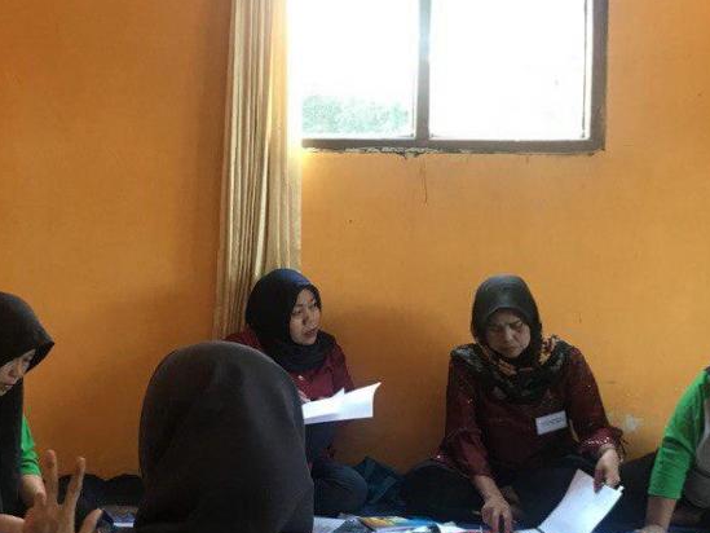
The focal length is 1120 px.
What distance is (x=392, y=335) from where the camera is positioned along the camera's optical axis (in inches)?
180

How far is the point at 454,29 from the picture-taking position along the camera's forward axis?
4.55 m

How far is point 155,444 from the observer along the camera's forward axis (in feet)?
4.54

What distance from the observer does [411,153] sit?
4.54 metres

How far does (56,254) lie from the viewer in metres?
4.43

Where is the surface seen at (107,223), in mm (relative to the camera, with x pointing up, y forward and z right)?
(174, 4452, -995)

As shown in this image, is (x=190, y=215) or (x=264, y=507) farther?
(x=190, y=215)

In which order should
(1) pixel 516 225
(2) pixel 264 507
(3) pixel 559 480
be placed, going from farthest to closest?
(1) pixel 516 225 → (3) pixel 559 480 → (2) pixel 264 507

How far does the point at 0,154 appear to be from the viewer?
4.41 meters

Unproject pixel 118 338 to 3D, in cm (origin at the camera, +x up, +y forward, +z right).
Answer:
(-29, 447, -96)

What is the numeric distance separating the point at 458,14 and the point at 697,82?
1.00 meters

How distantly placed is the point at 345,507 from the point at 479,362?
76cm

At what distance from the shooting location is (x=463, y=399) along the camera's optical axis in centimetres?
417

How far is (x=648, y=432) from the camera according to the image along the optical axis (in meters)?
4.58

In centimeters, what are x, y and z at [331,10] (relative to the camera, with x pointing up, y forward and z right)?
(103, 455, -10)

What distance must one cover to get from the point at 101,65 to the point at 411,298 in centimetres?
156

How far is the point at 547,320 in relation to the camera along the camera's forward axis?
15.0 feet

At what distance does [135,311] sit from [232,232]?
1.70 ft

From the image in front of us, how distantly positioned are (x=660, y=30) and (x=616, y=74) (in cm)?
24

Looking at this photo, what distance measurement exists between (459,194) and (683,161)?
908 mm

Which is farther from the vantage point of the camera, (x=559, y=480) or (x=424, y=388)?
(x=424, y=388)

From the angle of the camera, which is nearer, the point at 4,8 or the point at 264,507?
the point at 264,507

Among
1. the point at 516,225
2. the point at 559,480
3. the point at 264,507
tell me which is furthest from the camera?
the point at 516,225
